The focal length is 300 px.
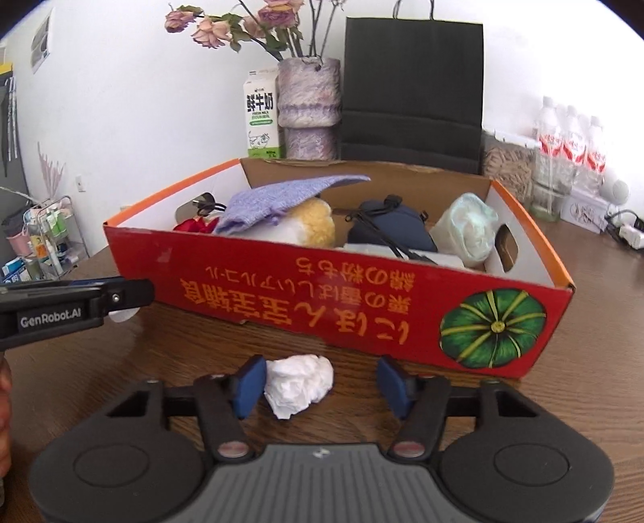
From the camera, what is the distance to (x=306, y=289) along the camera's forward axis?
0.16m

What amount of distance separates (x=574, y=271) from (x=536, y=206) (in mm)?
200

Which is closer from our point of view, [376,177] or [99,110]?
[376,177]

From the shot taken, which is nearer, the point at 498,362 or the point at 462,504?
the point at 462,504

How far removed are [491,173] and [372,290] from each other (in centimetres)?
45.7

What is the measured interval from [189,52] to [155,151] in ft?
1.18

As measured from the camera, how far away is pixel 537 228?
17.1cm

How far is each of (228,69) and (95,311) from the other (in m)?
0.76

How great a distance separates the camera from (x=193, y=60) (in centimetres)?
58.7

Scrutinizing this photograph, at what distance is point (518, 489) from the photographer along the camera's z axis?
37 mm

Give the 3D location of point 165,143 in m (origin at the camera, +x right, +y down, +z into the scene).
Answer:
(-0.501, -0.471, 0.774)

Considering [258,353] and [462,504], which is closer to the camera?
[462,504]

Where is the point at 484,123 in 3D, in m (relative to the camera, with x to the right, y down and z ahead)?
(0.329, -0.341, 0.476)

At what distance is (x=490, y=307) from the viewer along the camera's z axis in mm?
131

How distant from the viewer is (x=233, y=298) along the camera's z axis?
0.605ft

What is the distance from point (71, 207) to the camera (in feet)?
3.78

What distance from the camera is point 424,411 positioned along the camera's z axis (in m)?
0.07
